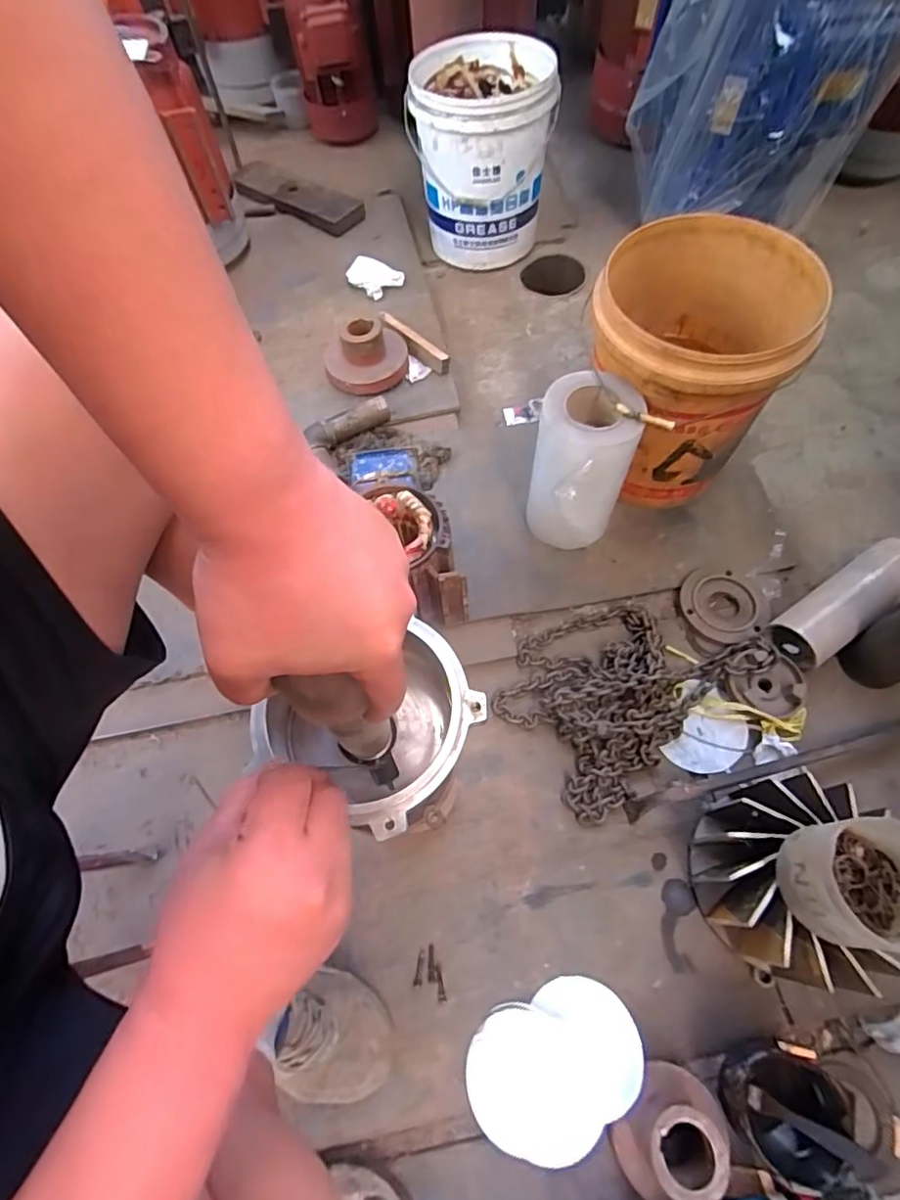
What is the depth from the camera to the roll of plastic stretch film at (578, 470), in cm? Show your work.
Edge pixels: (593, 371), (564, 550)
Physical span across the line of sight ≈ 27.3 cm
Span in pixels = √((593 − 564)² + (550 − 371)²) = 181 px
Focal length ≈ 550 px
Distance = focal length × physical span ÷ span in pixels = 550 × 27.3 ÷ 181 = 83.0 cm
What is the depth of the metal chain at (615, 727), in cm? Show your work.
Edge pixels: (569, 811), (759, 630)
Physical span across the line of sight ≈ 37.9 cm
Span in pixels = √((759 − 569)² + (811 − 630)²) = 262 px
Distance = focal length × physical span ÷ span in pixels = 550 × 37.9 ÷ 262 = 79.6 cm
